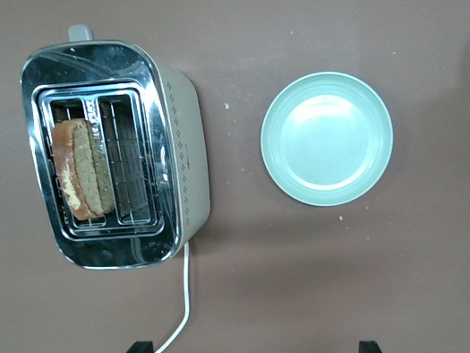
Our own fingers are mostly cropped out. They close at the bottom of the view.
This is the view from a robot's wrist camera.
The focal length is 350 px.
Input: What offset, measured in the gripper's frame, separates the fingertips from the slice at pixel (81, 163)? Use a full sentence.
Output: Along the gripper's own axes, the slice at pixel (81, 163) is offset from the fingertips by 18.9 centimeters left, 10.0 centimeters up and 19.0 centimeters forward.
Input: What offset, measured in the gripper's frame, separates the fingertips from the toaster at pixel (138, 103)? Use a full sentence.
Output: Along the gripper's own axes, the toaster at pixel (138, 103) is offset from the fingertips by 13.9 centimeters left, 16.4 centimeters up and 21.4 centimeters forward.
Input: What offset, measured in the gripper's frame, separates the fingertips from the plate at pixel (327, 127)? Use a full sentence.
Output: Along the gripper's own axes, the plate at pixel (327, 127) is offset from the fingertips by 8.3 centimeters right, 16.7 centimeters up and 38.5 centimeters forward.
